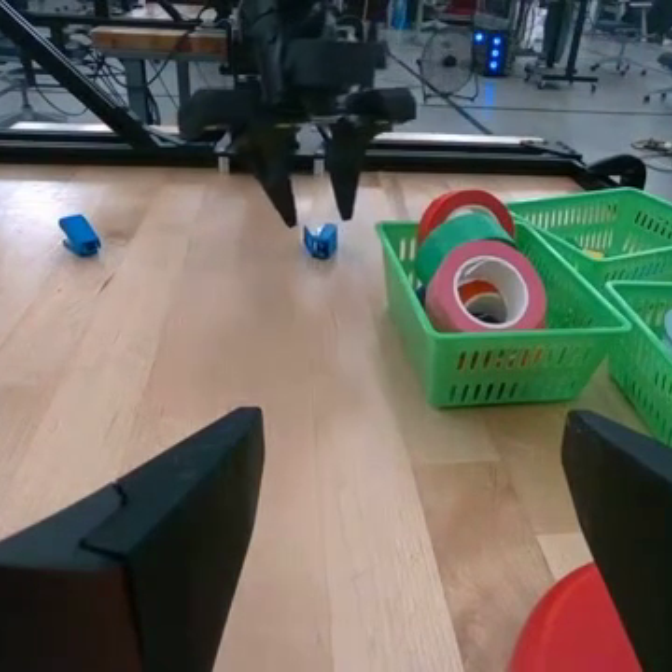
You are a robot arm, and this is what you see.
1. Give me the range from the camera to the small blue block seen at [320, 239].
49.7 centimetres.
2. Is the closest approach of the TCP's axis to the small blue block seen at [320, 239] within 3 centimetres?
nope
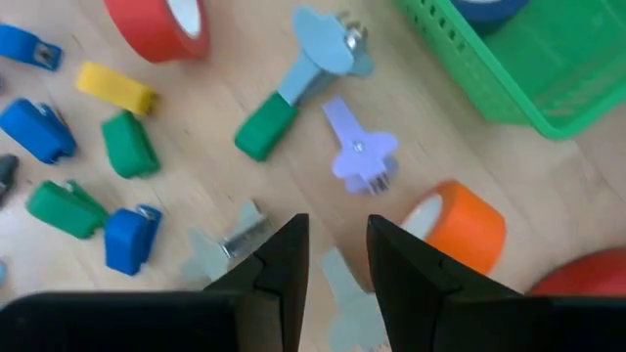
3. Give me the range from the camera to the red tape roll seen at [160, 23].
14.6 centimetres.
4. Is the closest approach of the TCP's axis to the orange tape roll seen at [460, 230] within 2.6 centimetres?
nope
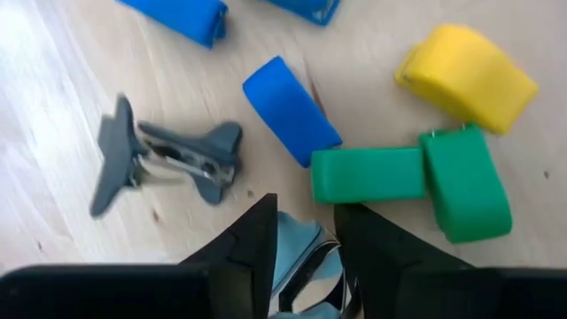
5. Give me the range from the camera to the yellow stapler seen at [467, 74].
8.3 centimetres.
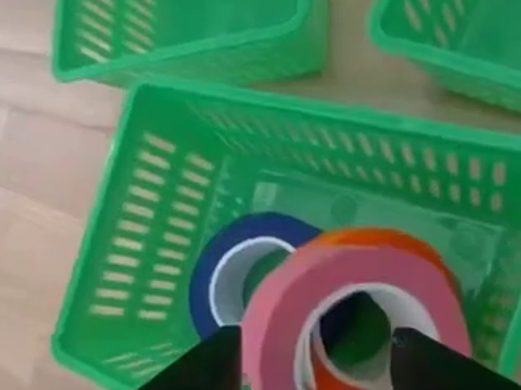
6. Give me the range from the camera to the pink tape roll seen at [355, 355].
19.9 centimetres.
